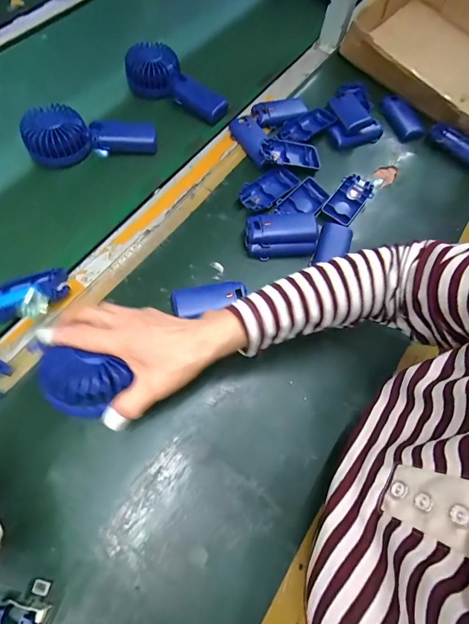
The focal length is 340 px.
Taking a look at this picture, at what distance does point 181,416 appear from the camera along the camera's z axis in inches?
14.68

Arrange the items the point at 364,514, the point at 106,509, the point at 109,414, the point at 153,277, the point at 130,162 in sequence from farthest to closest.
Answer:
the point at 130,162, the point at 153,277, the point at 106,509, the point at 109,414, the point at 364,514

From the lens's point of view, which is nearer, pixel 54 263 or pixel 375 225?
pixel 375 225

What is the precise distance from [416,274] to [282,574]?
0.307 m

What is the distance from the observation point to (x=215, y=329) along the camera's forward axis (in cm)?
29.9

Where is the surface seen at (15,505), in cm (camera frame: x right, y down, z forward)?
(-20.7, 18.3, 32.6)

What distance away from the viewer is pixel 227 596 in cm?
31.9

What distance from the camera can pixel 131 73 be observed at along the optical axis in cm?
56.6

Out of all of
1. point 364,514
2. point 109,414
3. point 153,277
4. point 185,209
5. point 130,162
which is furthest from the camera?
point 130,162

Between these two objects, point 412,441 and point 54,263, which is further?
point 54,263

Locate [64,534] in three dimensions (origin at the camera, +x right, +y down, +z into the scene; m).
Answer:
(-0.160, 0.210, 0.325)

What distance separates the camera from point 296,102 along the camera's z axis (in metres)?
0.578

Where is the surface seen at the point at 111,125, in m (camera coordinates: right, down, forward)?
(-0.182, -0.276, 0.510)

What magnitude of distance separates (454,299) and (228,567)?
0.317m

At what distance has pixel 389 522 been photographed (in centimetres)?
23.3

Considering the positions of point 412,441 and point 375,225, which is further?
point 375,225

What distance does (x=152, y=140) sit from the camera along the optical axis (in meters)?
0.510

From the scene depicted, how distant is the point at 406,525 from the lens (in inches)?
8.79

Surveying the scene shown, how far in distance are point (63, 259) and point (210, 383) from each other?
0.368m

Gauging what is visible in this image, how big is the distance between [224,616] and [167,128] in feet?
2.202

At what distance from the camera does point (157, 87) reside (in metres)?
0.568

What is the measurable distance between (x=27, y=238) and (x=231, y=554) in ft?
1.726

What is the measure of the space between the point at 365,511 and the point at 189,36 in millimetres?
1323
